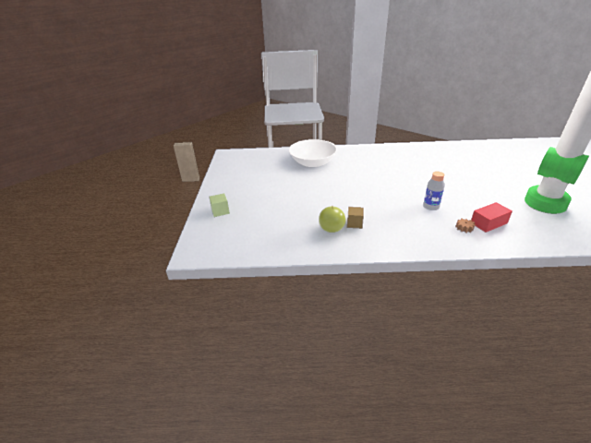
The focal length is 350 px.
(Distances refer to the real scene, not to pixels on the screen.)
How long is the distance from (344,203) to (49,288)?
175.6cm

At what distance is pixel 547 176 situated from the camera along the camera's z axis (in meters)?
0.841

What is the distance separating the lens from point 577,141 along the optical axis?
2.561ft

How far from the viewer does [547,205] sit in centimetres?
84.9

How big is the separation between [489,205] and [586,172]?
1.476 ft

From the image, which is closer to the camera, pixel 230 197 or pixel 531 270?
pixel 230 197

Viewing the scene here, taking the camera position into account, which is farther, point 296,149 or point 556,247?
point 296,149

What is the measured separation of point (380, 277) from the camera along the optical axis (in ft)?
6.038

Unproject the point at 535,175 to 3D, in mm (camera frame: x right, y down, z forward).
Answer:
(699, -133, 1018)

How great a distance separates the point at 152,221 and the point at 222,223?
1.650m

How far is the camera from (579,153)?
31.12 inches

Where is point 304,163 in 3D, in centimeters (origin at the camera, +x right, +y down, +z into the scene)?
(2.7, -17.8, 107.6)

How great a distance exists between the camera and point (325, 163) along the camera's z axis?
1.095 meters

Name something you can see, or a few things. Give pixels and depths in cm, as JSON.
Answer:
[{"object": "cube", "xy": [355, 217], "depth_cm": 81.8}, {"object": "bottle", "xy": [434, 191], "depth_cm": 85.8}, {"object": "gear", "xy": [464, 225], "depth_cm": 80.5}, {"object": "bowl", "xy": [313, 152], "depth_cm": 117.1}]

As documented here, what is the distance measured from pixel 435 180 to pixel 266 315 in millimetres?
1089

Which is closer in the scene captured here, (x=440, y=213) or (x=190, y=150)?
(x=440, y=213)

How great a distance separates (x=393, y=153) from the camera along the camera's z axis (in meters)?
1.171

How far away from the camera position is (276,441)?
1.209 metres
